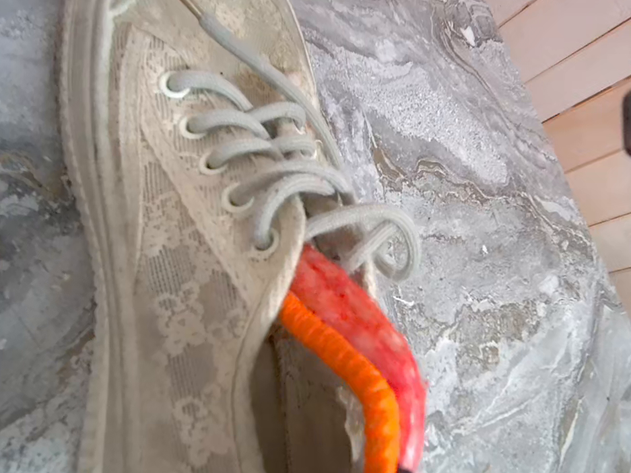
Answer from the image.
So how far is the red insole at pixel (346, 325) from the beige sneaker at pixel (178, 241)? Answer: ~2.0 in
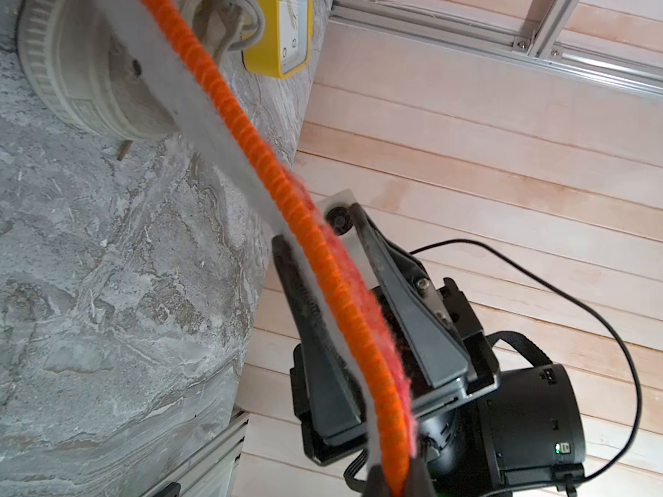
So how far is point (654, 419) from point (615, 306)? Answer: ~7.7 in
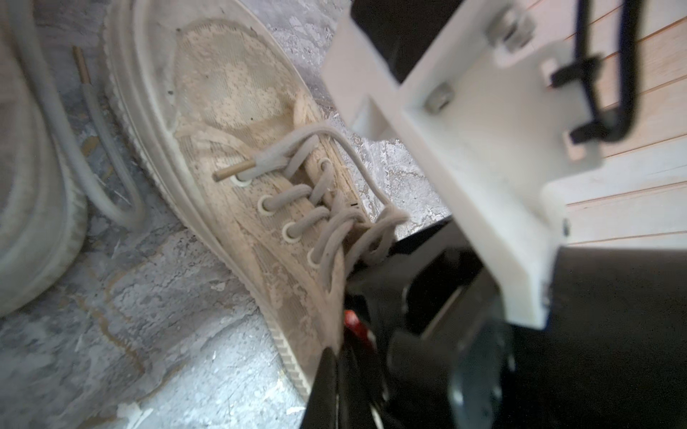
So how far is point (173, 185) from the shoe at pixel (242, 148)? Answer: ~1.3 in
